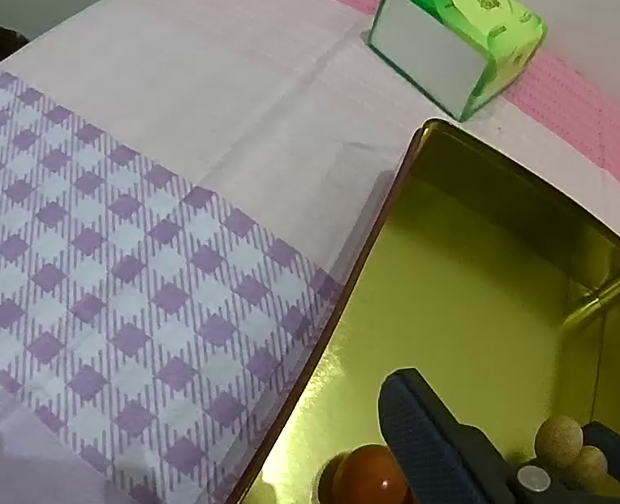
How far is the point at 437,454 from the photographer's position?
0.090 metres

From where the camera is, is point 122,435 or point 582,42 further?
point 582,42

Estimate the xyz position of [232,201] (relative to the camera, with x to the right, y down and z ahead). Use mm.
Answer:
(-39, -26, 252)

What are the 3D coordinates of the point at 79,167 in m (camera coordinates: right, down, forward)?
(-0.119, -0.044, 0.237)

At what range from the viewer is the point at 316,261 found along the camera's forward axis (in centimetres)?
24.8

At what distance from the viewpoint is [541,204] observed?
272 mm

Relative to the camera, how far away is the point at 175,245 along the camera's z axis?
0.752 ft

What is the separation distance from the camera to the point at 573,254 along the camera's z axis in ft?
0.936

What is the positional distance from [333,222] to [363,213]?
21 mm

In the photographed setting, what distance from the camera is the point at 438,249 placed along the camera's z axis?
0.274 m

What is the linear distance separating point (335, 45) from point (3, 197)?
0.256 meters

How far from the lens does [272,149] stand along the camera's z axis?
27.9 centimetres

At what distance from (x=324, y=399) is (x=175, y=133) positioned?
0.163m

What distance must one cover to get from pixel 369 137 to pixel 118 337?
0.632 feet

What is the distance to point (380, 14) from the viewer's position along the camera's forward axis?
339 millimetres

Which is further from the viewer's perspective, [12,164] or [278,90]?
[278,90]

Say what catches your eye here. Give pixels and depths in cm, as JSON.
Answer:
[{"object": "tomato", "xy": [375, 480], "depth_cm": 17.5}]

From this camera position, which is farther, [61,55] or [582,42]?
[582,42]
